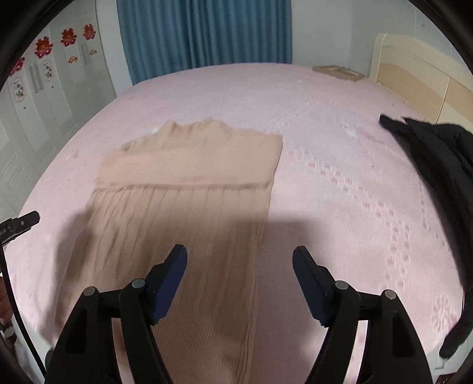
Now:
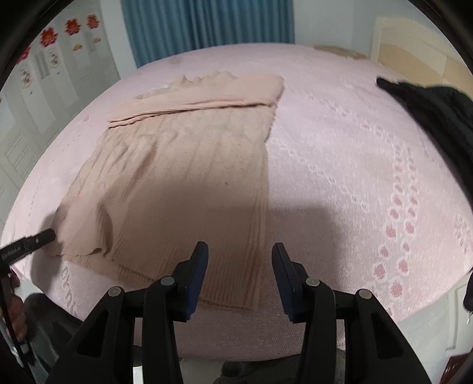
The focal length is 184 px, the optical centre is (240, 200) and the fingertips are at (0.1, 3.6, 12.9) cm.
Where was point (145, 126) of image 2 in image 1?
[133, 203]
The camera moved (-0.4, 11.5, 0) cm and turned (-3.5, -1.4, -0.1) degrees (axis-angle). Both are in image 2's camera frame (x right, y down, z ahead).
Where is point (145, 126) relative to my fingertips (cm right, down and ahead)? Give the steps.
In image 1: (133, 203)
Lens distortion: too large to triangulate
Depth by eye ≈ 26.3 cm
Right of the camera ≈ -16.0 cm
Down from the camera ≈ -12.7 cm
From the fingertips = (right, down, depth) − fingertips = (-16.0, -12.7, 26.3) − (0.1, 3.6, 12.9) = (-16.1, -16.3, 13.4) cm
Would closing now pinch that exact spot? no
